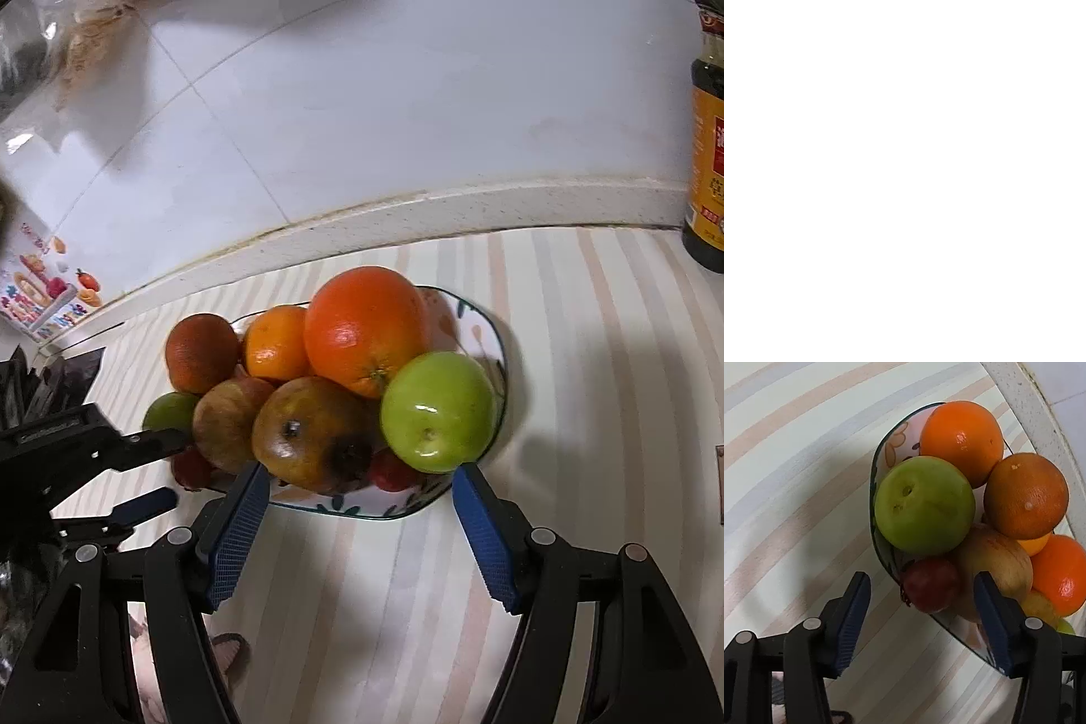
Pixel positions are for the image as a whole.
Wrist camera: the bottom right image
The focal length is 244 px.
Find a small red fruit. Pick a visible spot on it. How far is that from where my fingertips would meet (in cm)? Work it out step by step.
Where the fingertips would meet: pixel (920, 575), depth: about 13.1 cm
Small red fruit: pixel (930, 585), depth: about 12.2 cm
Ahead = object depth - fingertip depth = 12.2 - 13.1 = -0.9 cm
Right of the fingertips: about 0.5 cm
Down from the fingertips: about 0.3 cm
Straight-line distance = sqrt(ahead^2 + right^2 + down^2) = sqrt((-0.9)^2 + 0.5^2 + 0.3^2) = 1.1 cm
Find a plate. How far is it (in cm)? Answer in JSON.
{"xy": [884, 450], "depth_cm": 13.9}
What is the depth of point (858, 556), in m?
0.15
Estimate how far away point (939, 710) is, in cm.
17.0
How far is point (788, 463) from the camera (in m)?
0.13
